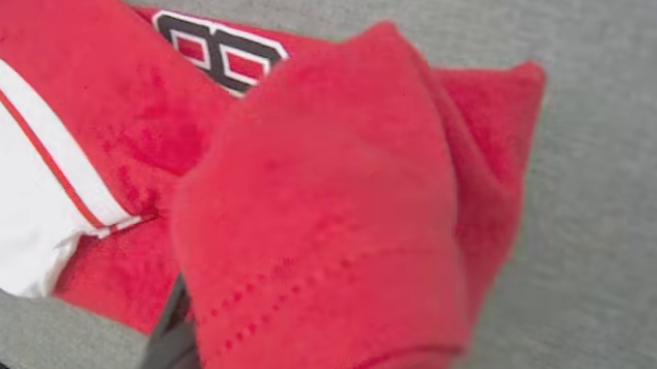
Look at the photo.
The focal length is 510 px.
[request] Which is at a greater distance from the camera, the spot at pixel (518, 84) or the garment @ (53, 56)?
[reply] garment @ (53, 56)
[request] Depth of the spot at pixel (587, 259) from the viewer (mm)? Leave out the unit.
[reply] 173
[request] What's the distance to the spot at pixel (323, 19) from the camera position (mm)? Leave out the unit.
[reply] 195
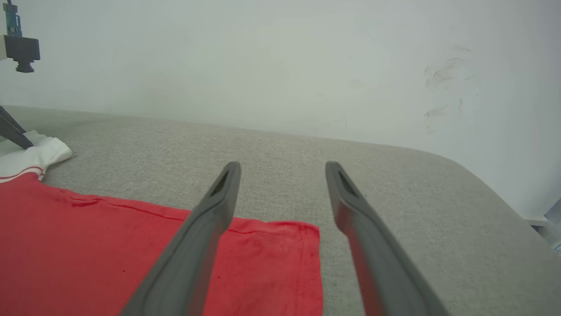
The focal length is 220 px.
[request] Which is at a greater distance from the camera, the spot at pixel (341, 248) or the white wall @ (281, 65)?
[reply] white wall @ (281, 65)
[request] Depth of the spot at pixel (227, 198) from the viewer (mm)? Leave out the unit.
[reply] 87
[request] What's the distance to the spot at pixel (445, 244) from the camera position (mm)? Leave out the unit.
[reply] 203
